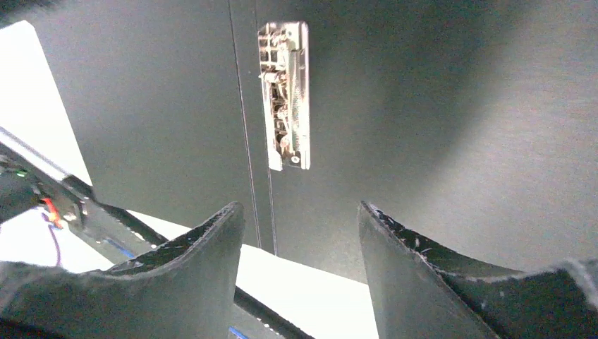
**is the matte black open folder near <459, 141> more distant from the lens than the spot at pixel <56, 262>
Answer yes or no.**
no

**is the spot at pixel <575, 151> more distant from the lens than the spot at pixel <202, 244>
Answer yes or no.**
yes

**is the spot at pixel <359, 56> more distant from the lens than the spot at pixel <337, 258>
Answer yes or no.**
no

**Tell me how far into the scene the spot at pixel <345, 102> sits, measured from the camera.**
192 millimeters

**Estimate how far the matte black open folder near <459, 141> lies from the spot at pixel <233, 77> in the physical scene.**
156 millimeters

